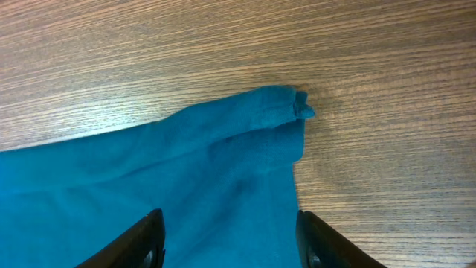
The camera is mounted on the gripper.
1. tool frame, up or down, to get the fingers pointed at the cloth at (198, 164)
Down
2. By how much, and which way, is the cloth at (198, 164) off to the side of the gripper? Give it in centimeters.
2.9 centimeters to the left
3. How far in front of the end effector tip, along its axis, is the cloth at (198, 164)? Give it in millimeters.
Roughly 88 millimeters
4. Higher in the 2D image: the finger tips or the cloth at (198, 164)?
The cloth at (198, 164)
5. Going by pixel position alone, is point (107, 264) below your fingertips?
Yes
